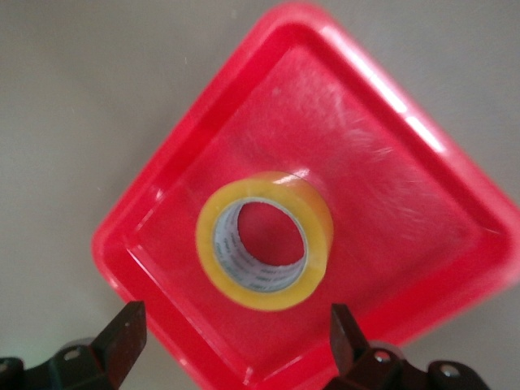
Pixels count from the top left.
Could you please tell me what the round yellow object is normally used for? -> It is a roll of tape, normally used for sealing boxes or sticking things together.
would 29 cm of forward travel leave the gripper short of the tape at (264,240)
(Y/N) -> N
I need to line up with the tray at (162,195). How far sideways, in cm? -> left 9.2
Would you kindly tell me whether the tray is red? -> Yes, it is red.
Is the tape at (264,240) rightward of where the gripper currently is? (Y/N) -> Y
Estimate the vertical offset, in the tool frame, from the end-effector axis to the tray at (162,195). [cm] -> up 4.1
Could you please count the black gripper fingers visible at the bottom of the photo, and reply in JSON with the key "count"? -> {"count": 2}
